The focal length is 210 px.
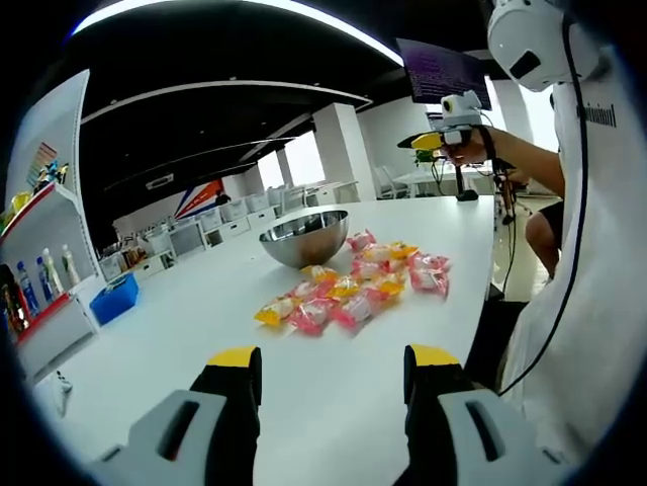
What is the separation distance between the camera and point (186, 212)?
5.439m

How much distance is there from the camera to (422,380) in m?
0.069

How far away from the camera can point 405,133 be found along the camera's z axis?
4.199 m

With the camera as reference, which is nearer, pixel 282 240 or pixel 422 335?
pixel 422 335

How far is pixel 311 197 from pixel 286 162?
283.1 cm

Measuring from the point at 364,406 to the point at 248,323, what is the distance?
225mm

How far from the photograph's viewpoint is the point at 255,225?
257.9 cm

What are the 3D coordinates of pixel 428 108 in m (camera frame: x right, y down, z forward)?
(2.120, -3.020, 3.620)

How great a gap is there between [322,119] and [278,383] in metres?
4.905

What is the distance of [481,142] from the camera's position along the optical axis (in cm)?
30.5

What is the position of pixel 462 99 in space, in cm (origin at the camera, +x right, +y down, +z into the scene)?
(25.1, -28.1, 27.8)

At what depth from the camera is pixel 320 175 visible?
5.007 metres

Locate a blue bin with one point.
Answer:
(112, 299)

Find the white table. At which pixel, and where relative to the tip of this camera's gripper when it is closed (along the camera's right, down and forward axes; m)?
(202, 313), offset (-0.255, 0.083, 0.230)

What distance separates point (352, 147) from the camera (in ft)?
13.608

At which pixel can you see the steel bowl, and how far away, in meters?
(305, 236), 0.361 meters

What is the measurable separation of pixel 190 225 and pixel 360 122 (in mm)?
4690

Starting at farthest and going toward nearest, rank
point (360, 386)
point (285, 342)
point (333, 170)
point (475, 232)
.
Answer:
1. point (333, 170)
2. point (475, 232)
3. point (285, 342)
4. point (360, 386)

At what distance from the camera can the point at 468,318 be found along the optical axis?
0.193m

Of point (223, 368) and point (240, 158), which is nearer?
point (223, 368)
